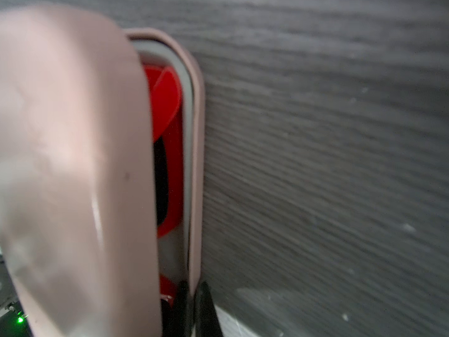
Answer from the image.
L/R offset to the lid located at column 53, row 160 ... left 35 mm
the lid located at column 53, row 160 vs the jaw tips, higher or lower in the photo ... higher
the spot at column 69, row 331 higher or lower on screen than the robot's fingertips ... lower
